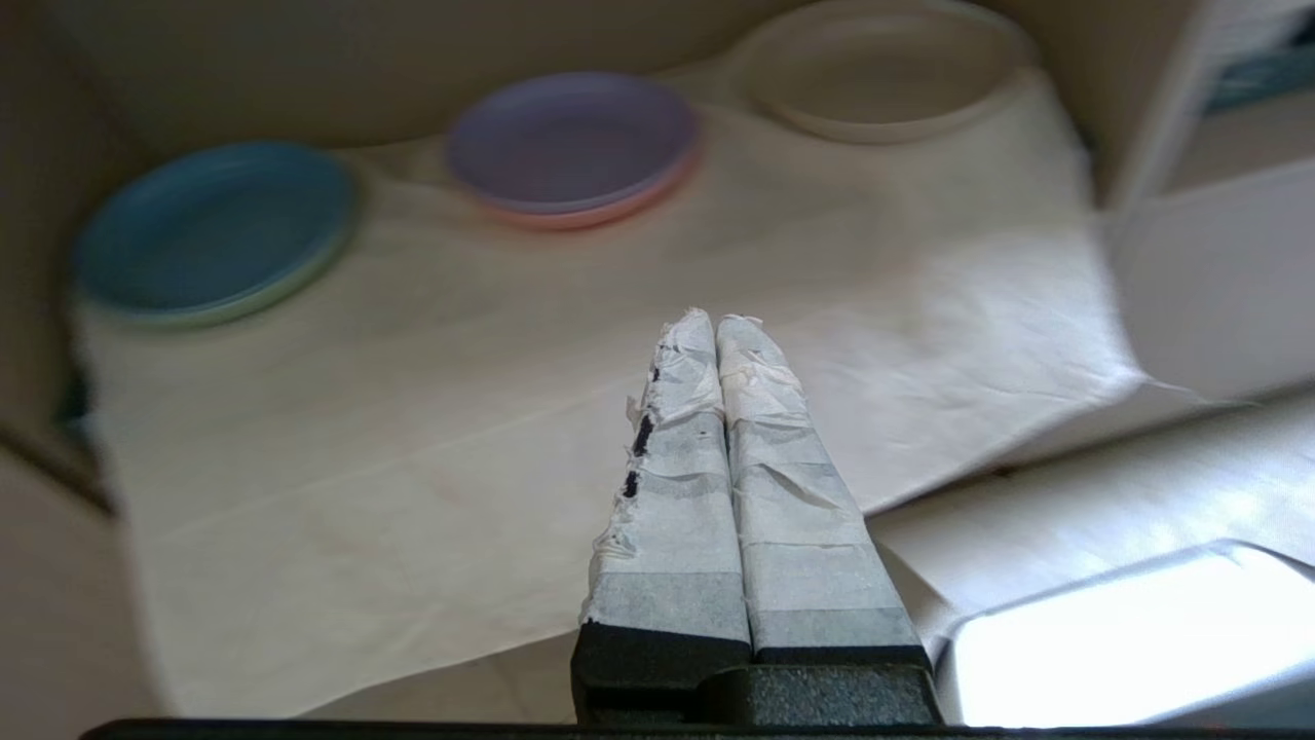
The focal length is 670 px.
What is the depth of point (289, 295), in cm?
47.7
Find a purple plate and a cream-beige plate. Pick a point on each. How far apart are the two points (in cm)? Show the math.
Purple plate: pixel (577, 137), depth ~ 56.4 cm
Cream-beige plate: pixel (874, 70), depth ~ 57.6 cm
Difference in the image plane ~ 26.3 cm
Depth difference = 57.6 - 56.4 = 1.2 cm
Distance = sqrt(difference in the image plane**2 + depth difference**2) = sqrt(26.3**2 + 1.2**2) = 26.3 cm
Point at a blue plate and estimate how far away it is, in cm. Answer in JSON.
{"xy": [221, 232], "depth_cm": 52.7}
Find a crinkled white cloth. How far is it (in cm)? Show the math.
Pixel: (363, 440)
Edges: (118, 493), (1086, 199)
Apparent span = sqrt((1086 - 118)**2 + (493 - 199)**2) = 1012 px
Physical span ~ 73.2 cm
Distance from the camera = focal length * physical span / apparent span = 670 * 73.2 / 1012 = 48.5 cm
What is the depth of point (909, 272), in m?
0.501
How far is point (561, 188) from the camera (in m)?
0.524
